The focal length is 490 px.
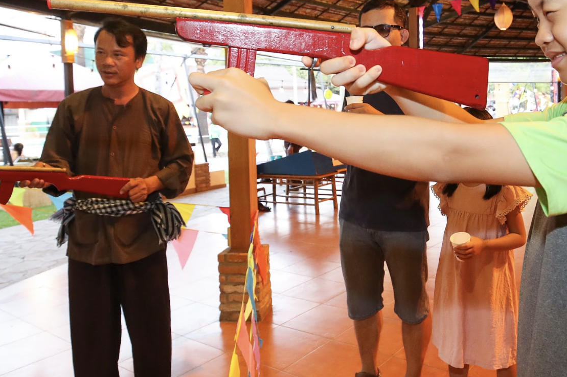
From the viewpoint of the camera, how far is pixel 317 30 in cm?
103

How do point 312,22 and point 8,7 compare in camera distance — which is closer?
point 312,22

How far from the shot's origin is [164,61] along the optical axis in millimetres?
12071

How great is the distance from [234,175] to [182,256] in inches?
26.0

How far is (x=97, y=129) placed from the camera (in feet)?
7.92

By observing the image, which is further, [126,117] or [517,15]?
[517,15]

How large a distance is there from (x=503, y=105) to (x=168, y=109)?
17.3 meters

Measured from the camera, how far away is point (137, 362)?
2.50 meters

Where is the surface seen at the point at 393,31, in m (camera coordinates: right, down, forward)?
(0.45, -0.64, 1.90)

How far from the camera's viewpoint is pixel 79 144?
2453 mm

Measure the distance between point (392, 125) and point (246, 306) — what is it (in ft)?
4.30

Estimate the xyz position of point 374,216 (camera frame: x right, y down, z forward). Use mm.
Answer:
(423, 126, 2210)

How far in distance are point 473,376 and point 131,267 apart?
184 centimetres

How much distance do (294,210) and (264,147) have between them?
819 cm

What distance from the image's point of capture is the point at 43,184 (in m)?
2.21

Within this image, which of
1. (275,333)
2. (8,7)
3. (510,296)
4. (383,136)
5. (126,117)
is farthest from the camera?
(8,7)

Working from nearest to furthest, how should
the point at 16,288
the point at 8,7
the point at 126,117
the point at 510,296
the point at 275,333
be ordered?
1. the point at 510,296
2. the point at 126,117
3. the point at 275,333
4. the point at 16,288
5. the point at 8,7

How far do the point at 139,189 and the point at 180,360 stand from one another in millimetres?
1358

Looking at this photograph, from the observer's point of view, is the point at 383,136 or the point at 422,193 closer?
the point at 383,136

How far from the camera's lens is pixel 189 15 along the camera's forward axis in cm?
107

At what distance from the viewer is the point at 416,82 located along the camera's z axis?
0.95 m

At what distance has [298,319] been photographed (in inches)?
139

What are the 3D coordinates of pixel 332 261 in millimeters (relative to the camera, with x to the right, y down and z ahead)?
(497, 696, 4771)
